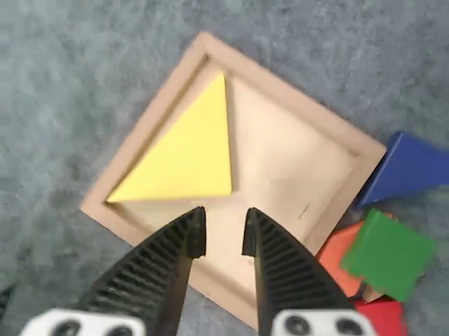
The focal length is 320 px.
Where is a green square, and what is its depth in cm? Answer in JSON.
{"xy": [389, 255], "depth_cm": 16.5}
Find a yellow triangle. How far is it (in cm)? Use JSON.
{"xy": [187, 164], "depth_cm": 18.9}
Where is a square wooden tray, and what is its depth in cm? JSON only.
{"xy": [302, 162], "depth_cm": 18.3}
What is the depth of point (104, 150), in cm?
20.4
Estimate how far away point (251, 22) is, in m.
0.191
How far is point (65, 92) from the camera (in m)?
0.210
